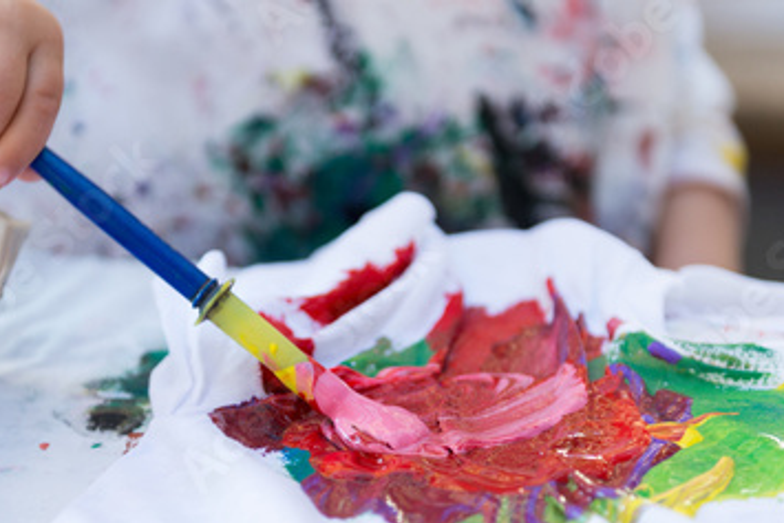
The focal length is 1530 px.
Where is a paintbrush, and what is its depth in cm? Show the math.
Location: (235, 316)
Endpoints: (36, 162), (420, 444)
Apparent size = √((420 - 36)² + (444 - 162)²) = 476 px
Physical size ≈ 12.5 cm
Distance = focal length · physical size / apparent size = 1530 · 12.5 / 476 = 40.2 cm
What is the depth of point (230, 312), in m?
0.403
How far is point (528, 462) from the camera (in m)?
0.375
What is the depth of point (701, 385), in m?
0.409
